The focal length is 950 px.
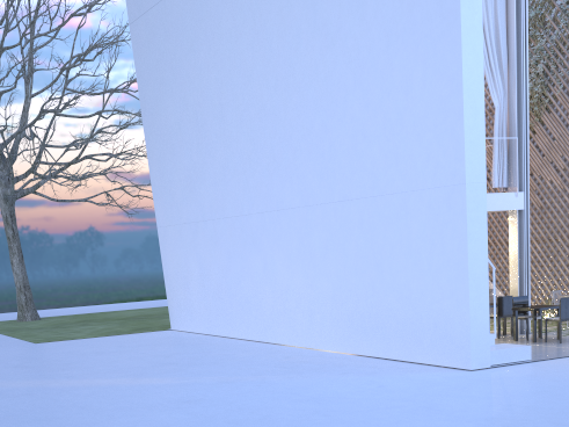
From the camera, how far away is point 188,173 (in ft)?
43.6

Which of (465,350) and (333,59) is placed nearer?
(465,350)

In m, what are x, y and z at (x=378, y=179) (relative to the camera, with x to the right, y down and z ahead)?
(0.81, -0.28, 8.98)

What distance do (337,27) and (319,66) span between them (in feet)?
1.55

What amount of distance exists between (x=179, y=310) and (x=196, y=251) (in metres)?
1.27

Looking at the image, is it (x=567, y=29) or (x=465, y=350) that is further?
(x=567, y=29)

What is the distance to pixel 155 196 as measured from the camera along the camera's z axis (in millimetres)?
14582

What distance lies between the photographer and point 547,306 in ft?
31.2

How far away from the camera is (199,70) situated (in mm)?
12591

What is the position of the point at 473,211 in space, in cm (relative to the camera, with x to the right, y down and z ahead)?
(144, -3, 780)

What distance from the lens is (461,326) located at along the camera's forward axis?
7.85 metres

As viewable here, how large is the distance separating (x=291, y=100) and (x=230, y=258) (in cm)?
250

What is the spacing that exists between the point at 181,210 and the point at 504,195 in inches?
195

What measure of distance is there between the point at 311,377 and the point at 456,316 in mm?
1289

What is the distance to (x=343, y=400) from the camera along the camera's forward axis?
6693 mm

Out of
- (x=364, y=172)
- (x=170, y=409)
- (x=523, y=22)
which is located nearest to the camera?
(x=170, y=409)

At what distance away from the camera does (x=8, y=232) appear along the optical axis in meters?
19.7

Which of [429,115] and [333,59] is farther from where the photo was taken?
[333,59]

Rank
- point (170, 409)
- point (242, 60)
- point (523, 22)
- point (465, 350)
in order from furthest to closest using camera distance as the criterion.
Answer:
point (242, 60) → point (523, 22) → point (465, 350) → point (170, 409)

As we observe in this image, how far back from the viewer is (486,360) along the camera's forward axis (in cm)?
780

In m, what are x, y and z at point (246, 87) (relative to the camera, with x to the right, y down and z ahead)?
(-0.37, -1.19, 11.42)

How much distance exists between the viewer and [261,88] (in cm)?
1107

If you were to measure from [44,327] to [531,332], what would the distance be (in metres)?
9.58
